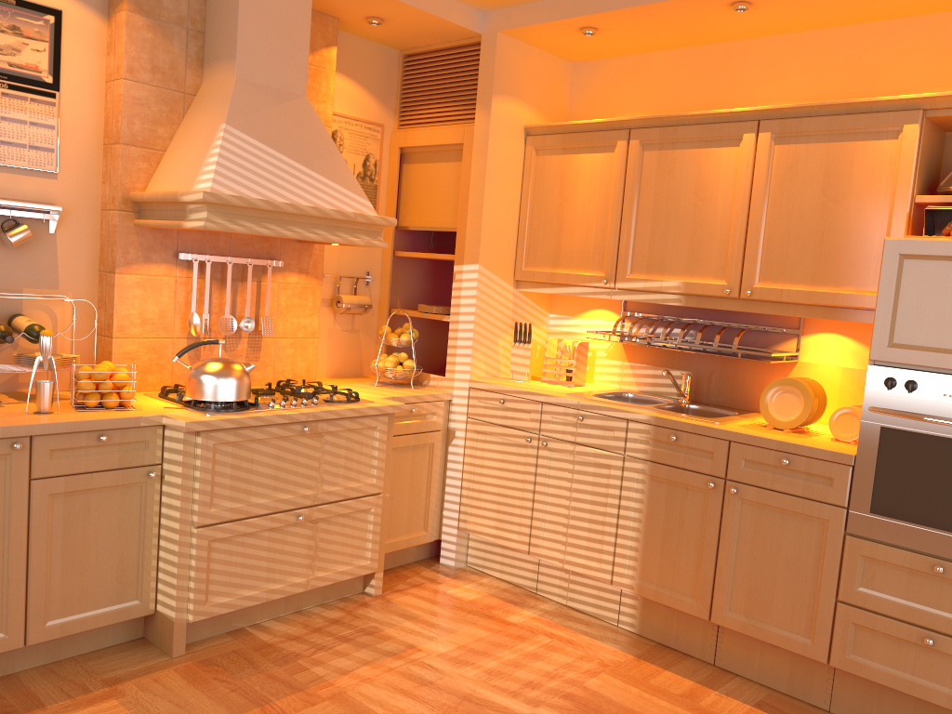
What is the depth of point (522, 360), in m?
4.09
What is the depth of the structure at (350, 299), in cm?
421.7
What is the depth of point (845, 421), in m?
3.04
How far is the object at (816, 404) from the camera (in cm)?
327.4
